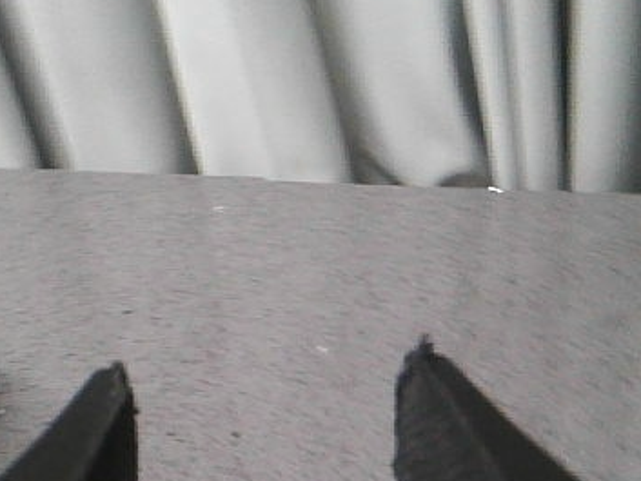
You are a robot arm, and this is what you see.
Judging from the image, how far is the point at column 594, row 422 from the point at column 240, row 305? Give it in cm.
23.2 centimeters
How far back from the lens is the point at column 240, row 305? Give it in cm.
59.7 centimeters
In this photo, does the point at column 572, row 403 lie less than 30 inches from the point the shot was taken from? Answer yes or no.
yes
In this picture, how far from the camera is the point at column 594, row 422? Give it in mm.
489 millimeters
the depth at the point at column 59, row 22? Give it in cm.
67.9 centimeters
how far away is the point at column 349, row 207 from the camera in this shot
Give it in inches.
26.4 inches
